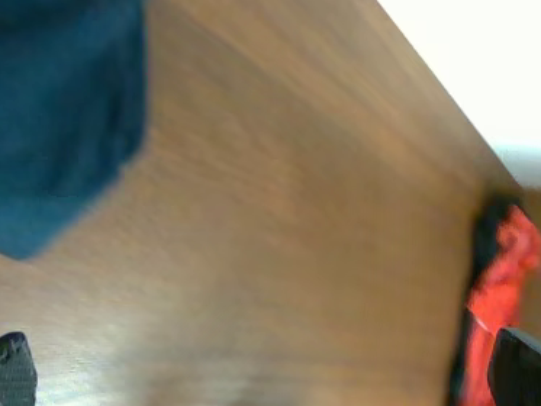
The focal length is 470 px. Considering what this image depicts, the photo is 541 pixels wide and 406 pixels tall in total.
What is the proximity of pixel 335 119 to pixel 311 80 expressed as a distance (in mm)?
54

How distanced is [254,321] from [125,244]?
15.0cm

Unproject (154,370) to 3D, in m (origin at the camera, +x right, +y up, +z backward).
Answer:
(-0.080, -0.116, -0.328)

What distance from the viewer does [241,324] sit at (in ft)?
1.279

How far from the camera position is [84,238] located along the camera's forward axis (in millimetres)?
277

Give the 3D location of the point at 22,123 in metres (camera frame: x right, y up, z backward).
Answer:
(-0.126, 0.040, -0.235)

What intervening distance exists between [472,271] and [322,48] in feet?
1.861

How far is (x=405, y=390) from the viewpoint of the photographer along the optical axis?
0.662 meters

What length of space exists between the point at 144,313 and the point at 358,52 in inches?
12.83

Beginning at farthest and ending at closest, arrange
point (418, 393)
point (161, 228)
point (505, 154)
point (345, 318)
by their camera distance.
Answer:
point (505, 154) > point (418, 393) > point (345, 318) > point (161, 228)

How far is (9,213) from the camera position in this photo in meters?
0.239

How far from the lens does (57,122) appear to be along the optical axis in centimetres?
24.8

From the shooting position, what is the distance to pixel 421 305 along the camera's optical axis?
670mm

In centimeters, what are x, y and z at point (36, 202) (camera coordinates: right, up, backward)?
(-12.4, 0.0, -24.8)

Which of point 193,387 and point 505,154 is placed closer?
point 193,387

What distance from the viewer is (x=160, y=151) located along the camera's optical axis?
310 millimetres

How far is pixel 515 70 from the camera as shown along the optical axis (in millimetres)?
562

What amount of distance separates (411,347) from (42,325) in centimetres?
52.6

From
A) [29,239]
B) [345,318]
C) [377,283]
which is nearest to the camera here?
[29,239]

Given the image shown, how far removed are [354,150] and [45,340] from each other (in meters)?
0.336

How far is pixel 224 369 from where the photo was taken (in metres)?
0.379

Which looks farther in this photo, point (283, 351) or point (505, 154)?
point (505, 154)

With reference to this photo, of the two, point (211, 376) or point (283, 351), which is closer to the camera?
point (211, 376)
